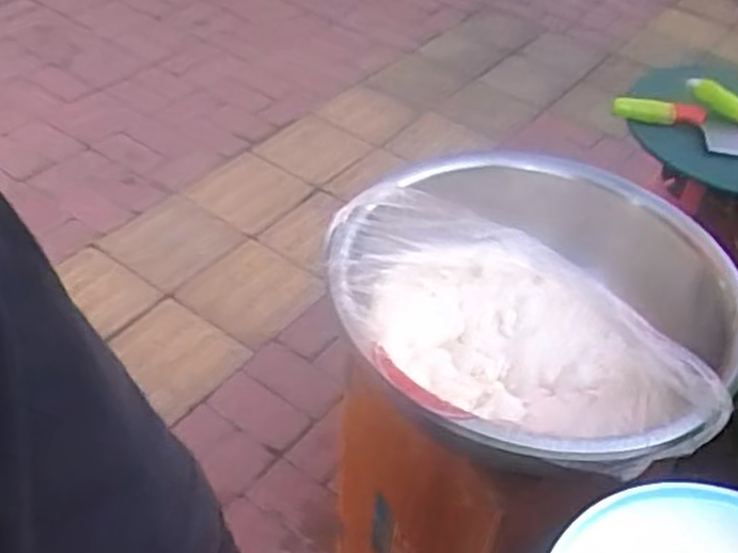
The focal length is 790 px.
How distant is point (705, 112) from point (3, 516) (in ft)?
3.571

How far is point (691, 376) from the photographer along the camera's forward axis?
2.086ft

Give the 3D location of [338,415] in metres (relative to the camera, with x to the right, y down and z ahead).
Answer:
(-0.060, 0.270, 1.542)

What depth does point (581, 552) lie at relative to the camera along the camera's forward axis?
536mm

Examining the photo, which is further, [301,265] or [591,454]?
[301,265]

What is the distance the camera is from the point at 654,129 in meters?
1.109

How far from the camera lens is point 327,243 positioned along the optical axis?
2.403 ft

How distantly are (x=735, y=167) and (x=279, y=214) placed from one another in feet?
4.111

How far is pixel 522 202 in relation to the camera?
88.8 cm

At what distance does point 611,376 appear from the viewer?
2.341ft

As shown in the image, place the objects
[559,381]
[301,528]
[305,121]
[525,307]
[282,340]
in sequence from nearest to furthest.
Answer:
[559,381], [525,307], [301,528], [282,340], [305,121]

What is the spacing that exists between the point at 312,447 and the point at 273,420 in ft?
0.371

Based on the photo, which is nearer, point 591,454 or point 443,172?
point 591,454

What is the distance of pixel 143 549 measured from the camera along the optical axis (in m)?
0.269

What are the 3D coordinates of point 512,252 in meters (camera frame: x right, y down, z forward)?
(0.144, -0.024, 0.791)

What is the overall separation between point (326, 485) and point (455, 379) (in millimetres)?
790

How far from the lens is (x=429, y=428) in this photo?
694 millimetres

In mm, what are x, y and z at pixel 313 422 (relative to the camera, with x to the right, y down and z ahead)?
(-108, 285, 1562)

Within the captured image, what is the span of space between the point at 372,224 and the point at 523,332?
0.178 m

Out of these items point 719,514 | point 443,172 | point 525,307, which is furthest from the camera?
point 443,172

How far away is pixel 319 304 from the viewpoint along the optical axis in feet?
5.682

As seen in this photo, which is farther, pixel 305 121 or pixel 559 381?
pixel 305 121
